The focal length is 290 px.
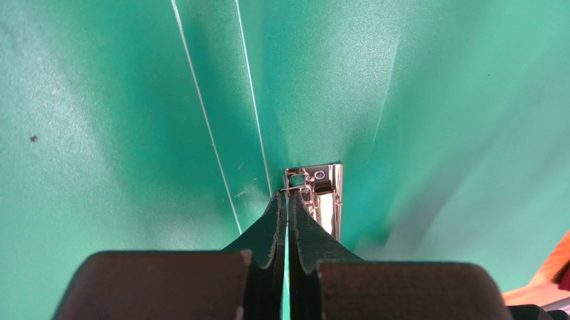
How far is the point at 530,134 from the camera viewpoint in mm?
179

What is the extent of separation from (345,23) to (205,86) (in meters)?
0.059

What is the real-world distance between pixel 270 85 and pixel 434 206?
143 mm

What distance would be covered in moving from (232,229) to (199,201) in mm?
25

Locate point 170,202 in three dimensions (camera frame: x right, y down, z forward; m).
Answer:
(-0.054, 0.018, 0.131)

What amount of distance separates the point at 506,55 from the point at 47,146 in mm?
205

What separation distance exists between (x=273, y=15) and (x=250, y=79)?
0.96 inches

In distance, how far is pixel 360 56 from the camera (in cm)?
12.1

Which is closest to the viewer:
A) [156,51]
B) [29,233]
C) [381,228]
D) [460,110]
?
[156,51]

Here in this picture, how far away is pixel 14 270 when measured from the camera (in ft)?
0.418

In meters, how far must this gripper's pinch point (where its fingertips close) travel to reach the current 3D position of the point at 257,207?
0.016

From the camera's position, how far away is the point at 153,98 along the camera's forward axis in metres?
0.106

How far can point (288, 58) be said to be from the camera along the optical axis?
0.112 meters

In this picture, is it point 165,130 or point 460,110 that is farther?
point 460,110

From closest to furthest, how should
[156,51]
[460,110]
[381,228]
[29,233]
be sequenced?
[156,51], [29,233], [460,110], [381,228]

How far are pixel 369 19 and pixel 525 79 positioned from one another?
0.104 metres

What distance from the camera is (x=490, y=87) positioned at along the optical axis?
0.493ft

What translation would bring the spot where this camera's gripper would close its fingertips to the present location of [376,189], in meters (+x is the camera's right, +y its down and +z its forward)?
(0.051, -0.003, 0.017)

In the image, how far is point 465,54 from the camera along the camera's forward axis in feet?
0.443

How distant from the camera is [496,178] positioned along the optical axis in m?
0.195

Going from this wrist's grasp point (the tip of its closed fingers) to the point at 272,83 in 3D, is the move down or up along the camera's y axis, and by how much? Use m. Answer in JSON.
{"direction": "up", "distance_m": 0.051}

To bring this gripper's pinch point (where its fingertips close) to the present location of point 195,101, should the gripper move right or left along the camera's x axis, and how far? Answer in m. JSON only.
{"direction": "left", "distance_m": 0.035}

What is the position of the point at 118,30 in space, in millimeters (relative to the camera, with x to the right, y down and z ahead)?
(-55, -42, 92)

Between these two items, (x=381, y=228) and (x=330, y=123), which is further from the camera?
(x=381, y=228)

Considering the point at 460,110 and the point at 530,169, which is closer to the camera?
the point at 460,110

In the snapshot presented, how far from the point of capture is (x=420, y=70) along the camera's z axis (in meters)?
0.133

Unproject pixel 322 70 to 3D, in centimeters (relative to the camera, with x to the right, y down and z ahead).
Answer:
(1.4, -3.8, 11.9)
